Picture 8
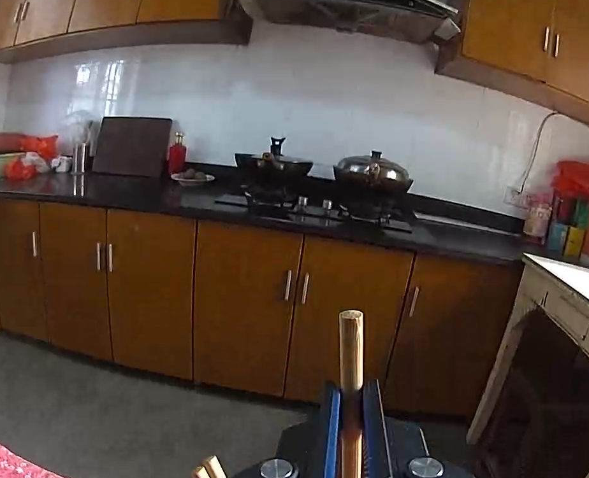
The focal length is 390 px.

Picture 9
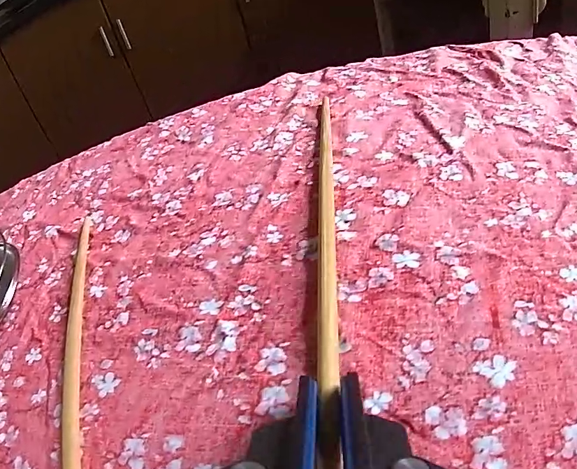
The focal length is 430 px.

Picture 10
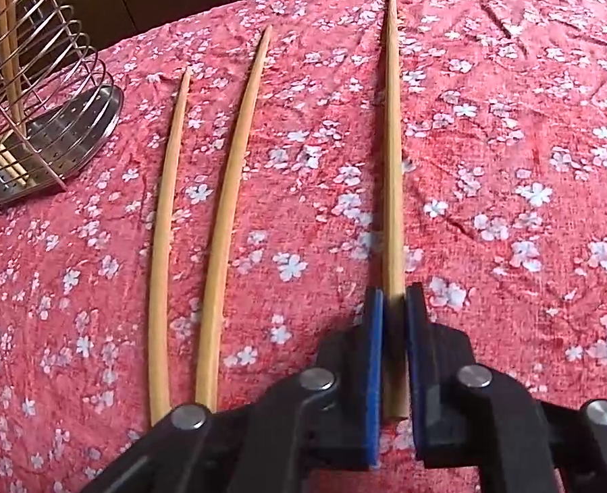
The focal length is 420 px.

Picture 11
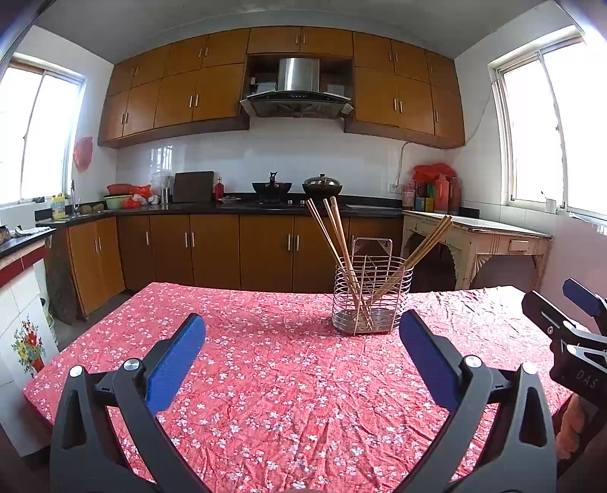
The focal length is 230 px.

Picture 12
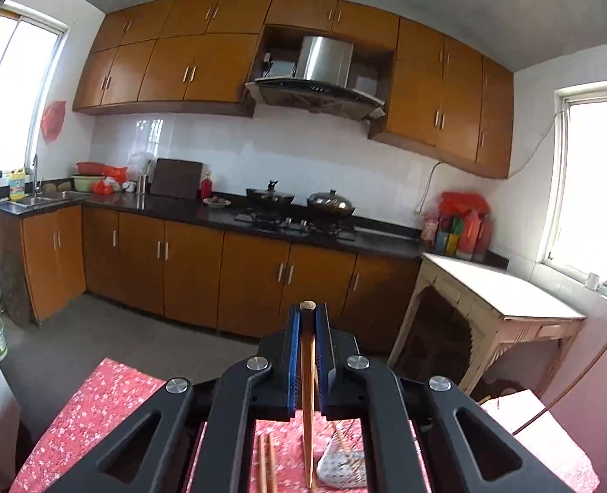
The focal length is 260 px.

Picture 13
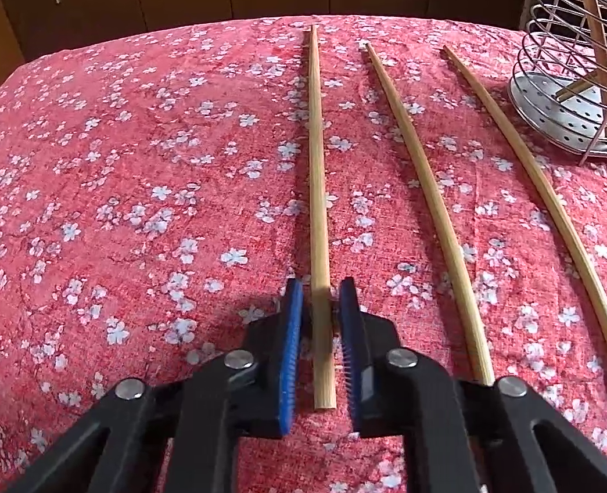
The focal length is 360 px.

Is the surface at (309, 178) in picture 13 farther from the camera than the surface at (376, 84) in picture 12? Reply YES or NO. NO
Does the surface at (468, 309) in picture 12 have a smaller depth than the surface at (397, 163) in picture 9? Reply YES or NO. NO
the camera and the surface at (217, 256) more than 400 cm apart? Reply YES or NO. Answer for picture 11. NO
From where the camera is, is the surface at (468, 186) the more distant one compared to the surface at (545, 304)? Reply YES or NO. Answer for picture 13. YES
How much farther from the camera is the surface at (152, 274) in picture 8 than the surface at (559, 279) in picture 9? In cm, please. 123 cm
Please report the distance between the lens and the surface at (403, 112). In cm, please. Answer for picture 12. 139 cm
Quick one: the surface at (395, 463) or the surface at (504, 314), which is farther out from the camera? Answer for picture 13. the surface at (504, 314)
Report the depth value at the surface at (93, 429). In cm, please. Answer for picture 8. 115 cm
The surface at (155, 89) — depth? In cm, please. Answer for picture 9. 126 cm
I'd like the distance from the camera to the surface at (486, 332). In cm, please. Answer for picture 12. 74 cm
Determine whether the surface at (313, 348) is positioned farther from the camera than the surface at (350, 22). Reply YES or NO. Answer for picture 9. NO
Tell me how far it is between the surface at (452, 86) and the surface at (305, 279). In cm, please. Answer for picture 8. 113 cm
